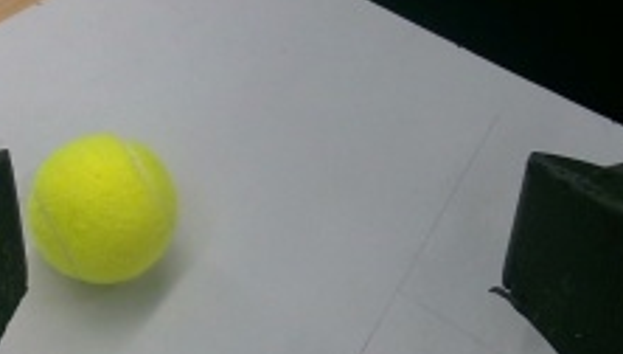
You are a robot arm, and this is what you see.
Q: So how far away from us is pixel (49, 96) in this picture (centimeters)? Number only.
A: 35.3
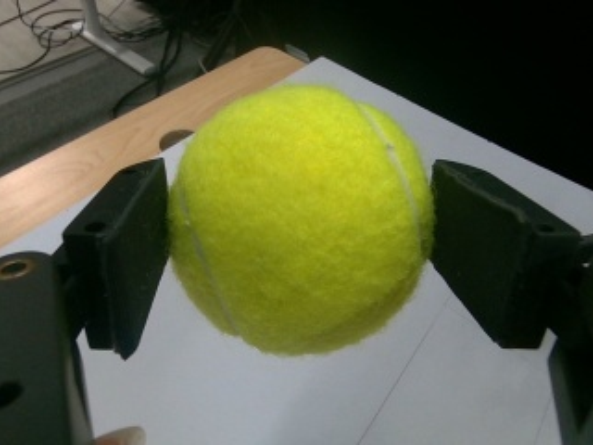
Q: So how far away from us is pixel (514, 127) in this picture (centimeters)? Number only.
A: 100.1
